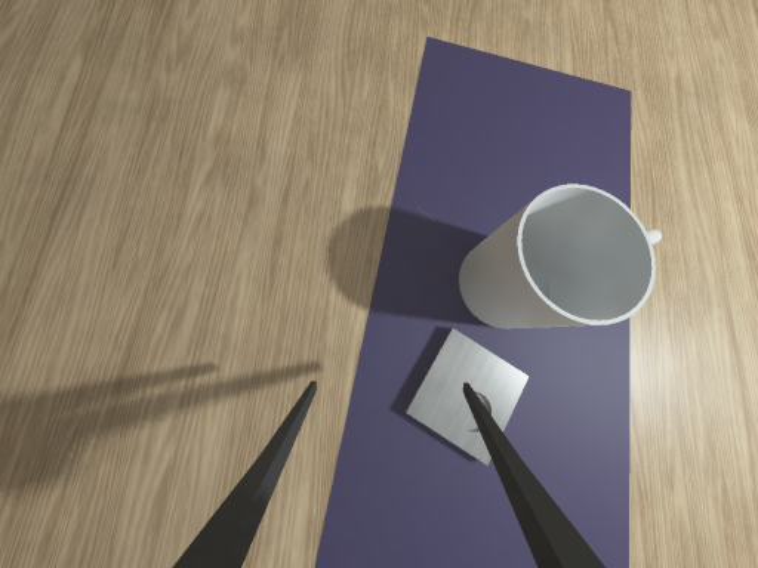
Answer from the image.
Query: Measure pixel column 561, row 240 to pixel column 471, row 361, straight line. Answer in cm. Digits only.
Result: 12
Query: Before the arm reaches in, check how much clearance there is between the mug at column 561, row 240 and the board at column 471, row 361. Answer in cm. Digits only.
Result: 2
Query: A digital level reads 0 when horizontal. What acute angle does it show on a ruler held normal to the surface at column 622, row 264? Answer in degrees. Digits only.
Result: 1
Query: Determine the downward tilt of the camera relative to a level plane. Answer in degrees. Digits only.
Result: 77
